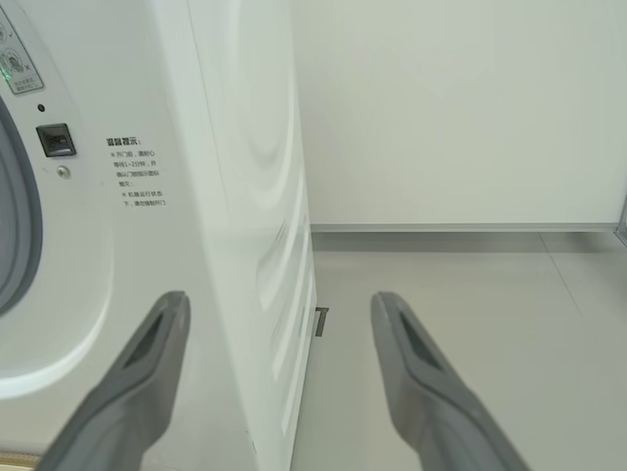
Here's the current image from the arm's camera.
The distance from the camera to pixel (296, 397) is 62.0 cm.
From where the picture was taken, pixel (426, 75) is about 89.0 cm away.
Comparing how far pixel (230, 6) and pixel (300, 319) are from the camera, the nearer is pixel (230, 6).
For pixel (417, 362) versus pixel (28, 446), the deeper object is pixel (28, 446).
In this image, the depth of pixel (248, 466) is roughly 41.2 cm.
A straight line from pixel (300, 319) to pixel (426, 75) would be 49.9 cm long.
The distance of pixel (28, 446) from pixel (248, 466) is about 23.6 cm.
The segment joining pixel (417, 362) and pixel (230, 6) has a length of 35.7 cm.
